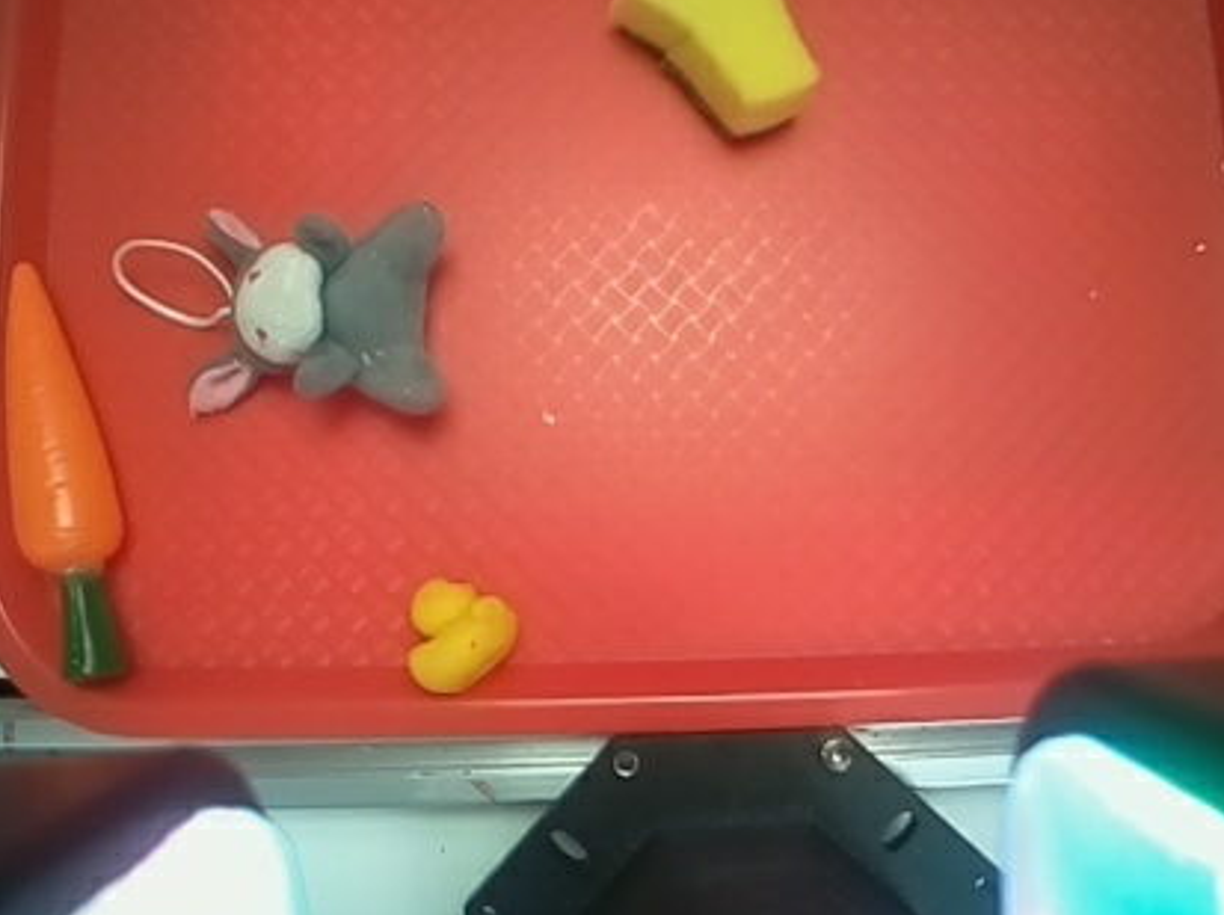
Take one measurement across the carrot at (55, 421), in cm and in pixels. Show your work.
Real size ~ 12.1 cm
Opposite edges: (37, 274), (88, 683)
Apparent size = sqrt((88 - 37)**2 + (683 - 274)**2) = 412 px
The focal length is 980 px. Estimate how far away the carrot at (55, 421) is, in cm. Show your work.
Distance = focal length * real size / apparent size = 980 * 12.1 / 412 = 28.8 cm
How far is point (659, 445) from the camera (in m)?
0.292
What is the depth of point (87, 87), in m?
0.295
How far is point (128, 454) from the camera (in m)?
0.288
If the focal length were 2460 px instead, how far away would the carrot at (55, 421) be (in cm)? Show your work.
Distance = focal length * real size / apparent size = 2460 * 12.1 / 412 = 72.2 cm
